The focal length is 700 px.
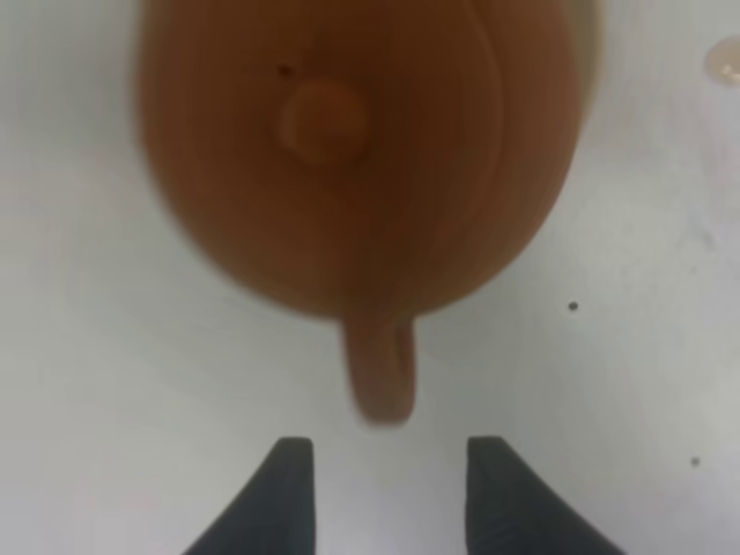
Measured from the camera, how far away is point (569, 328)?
0.557 ft

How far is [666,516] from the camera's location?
19.2cm

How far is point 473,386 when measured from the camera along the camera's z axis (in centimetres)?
18.1

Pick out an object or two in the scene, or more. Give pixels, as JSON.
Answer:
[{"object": "teapot", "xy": [347, 150]}]

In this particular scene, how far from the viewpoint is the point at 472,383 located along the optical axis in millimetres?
181

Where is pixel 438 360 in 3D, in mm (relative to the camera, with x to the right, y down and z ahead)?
(18, 22, 178)

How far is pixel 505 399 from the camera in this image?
182 mm

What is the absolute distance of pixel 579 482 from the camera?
0.627 feet

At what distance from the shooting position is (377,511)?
205 mm

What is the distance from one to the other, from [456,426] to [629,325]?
52mm

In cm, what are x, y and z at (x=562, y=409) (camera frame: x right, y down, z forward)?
(5.0, 3.4, 18.1)

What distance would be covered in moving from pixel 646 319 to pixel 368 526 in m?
0.10

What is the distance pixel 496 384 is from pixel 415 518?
5.2 cm

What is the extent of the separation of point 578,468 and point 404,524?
0.172 ft

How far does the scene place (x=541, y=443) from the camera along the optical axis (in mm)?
187
